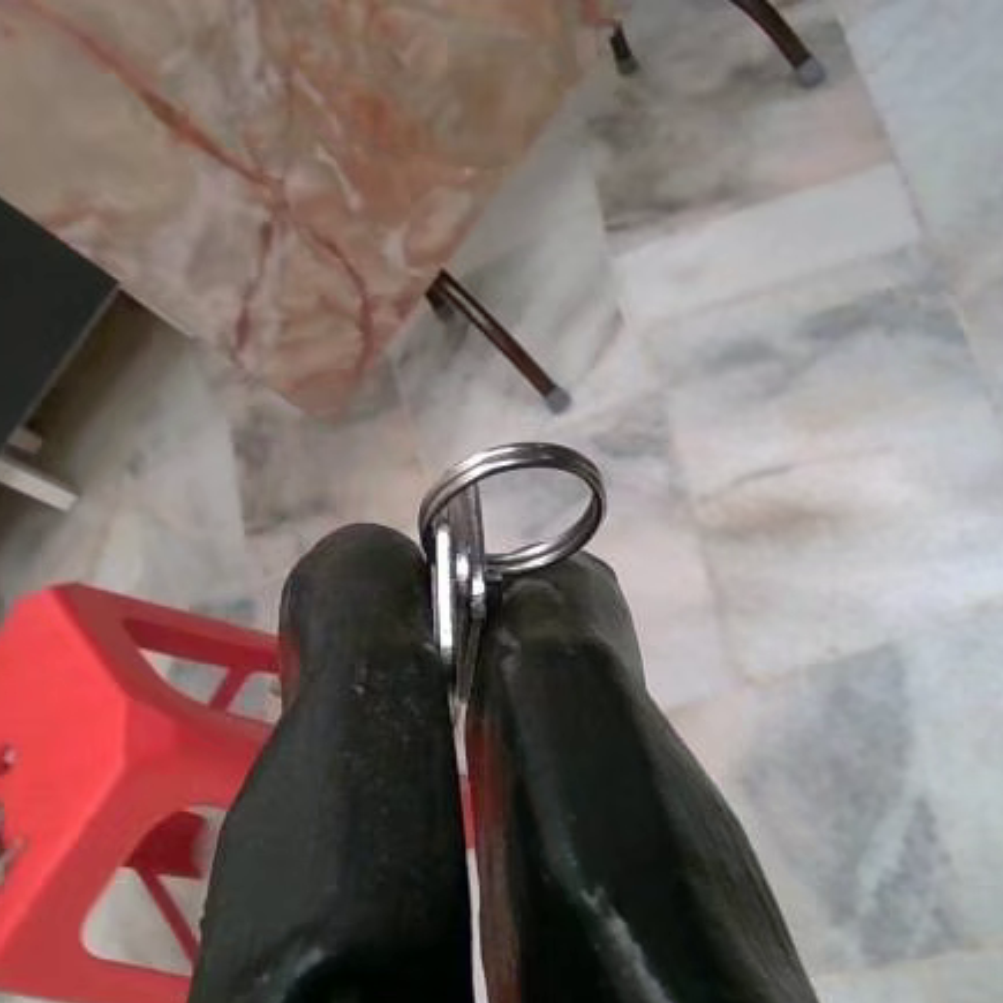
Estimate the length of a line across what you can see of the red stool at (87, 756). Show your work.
True size ≈ 37.3 cm
Opposite edges: (15, 991), (137, 599)
Size in pixels = √((137 − 15)² + (991 − 599)²) = 411 px
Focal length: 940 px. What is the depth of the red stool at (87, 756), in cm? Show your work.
Distance = focal length × true size ÷ size in pixels = 940 × 37.3 ÷ 411 = 85.3 cm
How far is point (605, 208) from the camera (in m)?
1.245
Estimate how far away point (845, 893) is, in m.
0.795
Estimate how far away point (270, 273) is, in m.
0.923
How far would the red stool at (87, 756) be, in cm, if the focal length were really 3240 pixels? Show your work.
Distance = focal length × true size ÷ size in pixels = 3240 × 37.3 ÷ 411 = 294.0 cm
